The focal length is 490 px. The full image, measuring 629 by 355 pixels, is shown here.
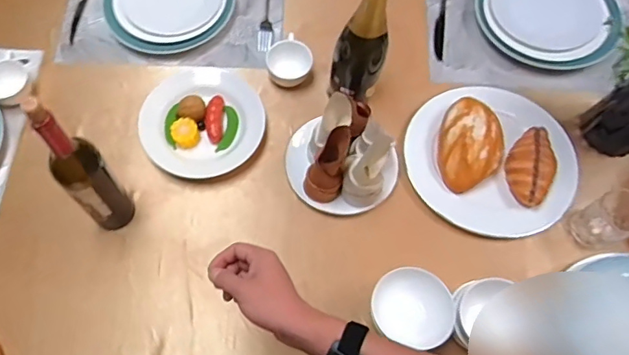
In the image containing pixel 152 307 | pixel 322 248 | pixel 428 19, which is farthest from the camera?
pixel 428 19

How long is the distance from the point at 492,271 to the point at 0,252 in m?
0.836

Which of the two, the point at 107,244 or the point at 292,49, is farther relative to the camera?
the point at 292,49

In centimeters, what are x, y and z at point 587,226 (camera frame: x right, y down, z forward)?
(44.6, 8.4, 88.6)

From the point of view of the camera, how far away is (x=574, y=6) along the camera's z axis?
109.0cm

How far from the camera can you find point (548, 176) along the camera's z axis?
88.2 cm

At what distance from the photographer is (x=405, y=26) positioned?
1.052 metres

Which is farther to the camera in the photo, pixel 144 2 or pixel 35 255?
pixel 144 2

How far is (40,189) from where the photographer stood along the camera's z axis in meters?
0.817

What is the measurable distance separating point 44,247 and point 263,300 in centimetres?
49.8

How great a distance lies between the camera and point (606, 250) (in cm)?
90.8

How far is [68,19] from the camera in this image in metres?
0.980

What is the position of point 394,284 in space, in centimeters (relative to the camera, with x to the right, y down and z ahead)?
(11.0, 15.4, 71.8)

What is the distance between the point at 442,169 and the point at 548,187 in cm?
17.0

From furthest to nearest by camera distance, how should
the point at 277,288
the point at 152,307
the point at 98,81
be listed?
the point at 98,81
the point at 152,307
the point at 277,288

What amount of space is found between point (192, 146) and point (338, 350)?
49.8 cm

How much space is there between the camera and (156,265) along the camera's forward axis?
2.573 feet

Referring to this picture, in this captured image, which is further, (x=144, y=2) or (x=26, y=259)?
(x=144, y=2)

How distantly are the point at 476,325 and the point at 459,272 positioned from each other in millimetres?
110

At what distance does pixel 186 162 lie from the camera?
852 millimetres

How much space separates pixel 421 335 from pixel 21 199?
0.702m

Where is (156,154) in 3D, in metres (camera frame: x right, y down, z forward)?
(-0.280, -0.040, 0.834)

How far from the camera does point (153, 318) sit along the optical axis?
749 mm
